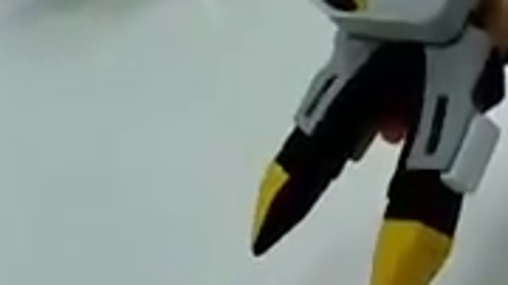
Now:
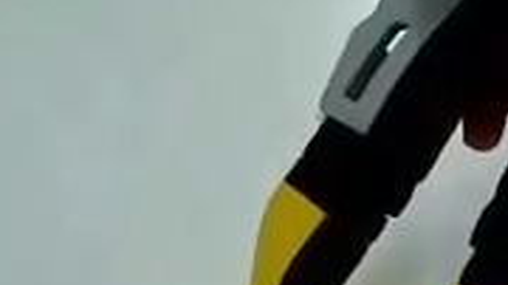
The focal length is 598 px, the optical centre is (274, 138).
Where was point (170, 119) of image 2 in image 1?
[232, 157]
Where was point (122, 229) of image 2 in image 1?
[204, 228]
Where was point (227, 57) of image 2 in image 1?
[269, 108]
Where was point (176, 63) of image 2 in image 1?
[235, 114]
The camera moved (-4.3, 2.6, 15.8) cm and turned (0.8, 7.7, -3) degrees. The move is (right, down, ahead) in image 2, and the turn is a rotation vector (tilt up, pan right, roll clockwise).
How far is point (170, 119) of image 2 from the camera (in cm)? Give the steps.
Same point in image 1: (232, 157)
Lens distortion: small
Without the rotation = (232, 157) rotated by (-0.8, -7.7, 3) degrees = (149, 161)
Parallax in y = 161 - 119 = 42 px
Pixels from centre = 161 - 138 = 23 px
Depth = (focal length * move down - pixels from centre * move ahead) / parallax = (598 * 2.6 - 23 * 15.8) / 42 = (1554.8 - 363.4) / 42 = 1191.4 / 42 = 28.4 cm
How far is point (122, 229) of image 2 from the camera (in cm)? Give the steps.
Same point in image 1: (204, 228)
Lens distortion: small
Without the rotation = (204, 228) rotated by (-0.8, -7.7, 3) degrees = (115, 233)
Parallax in x = 115 - 122 = -7 px, too small to triangulate
Depth ~ 21.8 cm
